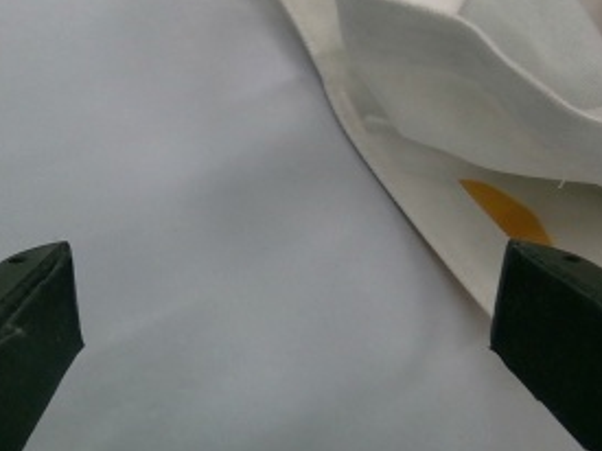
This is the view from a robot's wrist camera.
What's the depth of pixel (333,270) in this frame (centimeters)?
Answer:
From where the picture was taken, pixel (333,270) is about 17.9 cm away.
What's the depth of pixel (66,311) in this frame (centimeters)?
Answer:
From where the picture was taken, pixel (66,311) is about 8.3 cm away.
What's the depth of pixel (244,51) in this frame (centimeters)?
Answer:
From where the picture was taken, pixel (244,51) is about 20.0 cm away.
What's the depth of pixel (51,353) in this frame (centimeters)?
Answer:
From where the picture was taken, pixel (51,353) is about 7.8 cm away.
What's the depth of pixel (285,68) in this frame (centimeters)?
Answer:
From where the picture was taken, pixel (285,68) is about 20.5 cm away.
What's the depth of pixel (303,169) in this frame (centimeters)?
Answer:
From where the picture was taken, pixel (303,169) is about 19.0 cm away.
